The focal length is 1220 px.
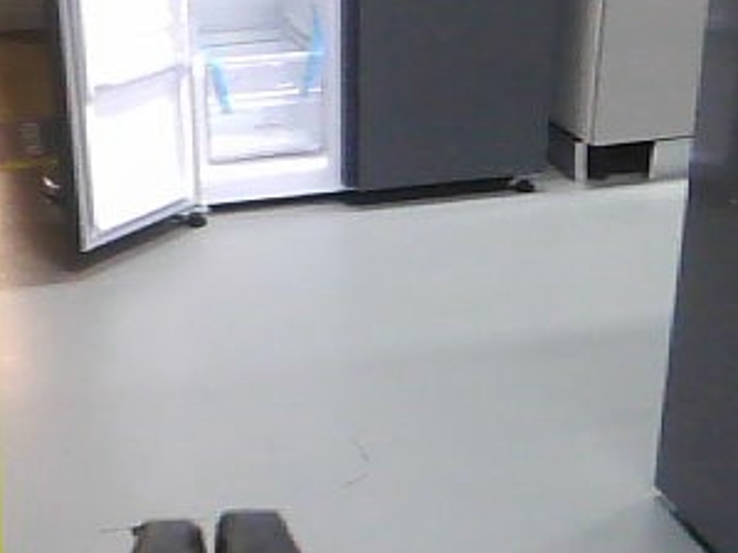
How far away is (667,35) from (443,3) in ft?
1.796

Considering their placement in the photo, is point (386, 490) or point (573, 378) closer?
point (386, 490)

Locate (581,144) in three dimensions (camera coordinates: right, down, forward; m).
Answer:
(0.494, -0.311, 2.978)

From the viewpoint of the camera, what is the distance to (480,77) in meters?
2.816

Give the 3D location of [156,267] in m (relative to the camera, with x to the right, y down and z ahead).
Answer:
(-0.443, -0.018, 2.519)

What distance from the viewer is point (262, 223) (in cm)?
274.4

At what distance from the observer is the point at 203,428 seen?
6.293ft

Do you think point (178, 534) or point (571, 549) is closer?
point (178, 534)

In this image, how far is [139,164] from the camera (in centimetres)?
254.1

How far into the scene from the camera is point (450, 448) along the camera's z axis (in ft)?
6.145

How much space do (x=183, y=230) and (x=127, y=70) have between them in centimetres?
42.3

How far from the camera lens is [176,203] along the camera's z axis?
2662mm

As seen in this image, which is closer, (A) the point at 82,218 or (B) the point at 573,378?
(B) the point at 573,378

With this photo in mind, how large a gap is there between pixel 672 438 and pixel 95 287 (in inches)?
47.61

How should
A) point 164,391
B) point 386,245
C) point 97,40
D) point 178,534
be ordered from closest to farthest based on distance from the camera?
point 178,534, point 164,391, point 97,40, point 386,245

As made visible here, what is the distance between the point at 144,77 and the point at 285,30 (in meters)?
0.702

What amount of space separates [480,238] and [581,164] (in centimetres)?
46.8

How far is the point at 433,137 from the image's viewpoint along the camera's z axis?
2839 mm

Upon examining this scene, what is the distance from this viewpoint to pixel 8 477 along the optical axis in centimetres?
178.1

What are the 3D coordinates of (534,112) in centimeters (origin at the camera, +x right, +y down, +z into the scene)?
(37.6, -37.8, 289.5)

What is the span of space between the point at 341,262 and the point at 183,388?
594mm

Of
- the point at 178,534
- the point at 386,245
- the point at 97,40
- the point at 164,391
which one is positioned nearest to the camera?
the point at 178,534

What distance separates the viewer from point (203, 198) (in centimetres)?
278.0
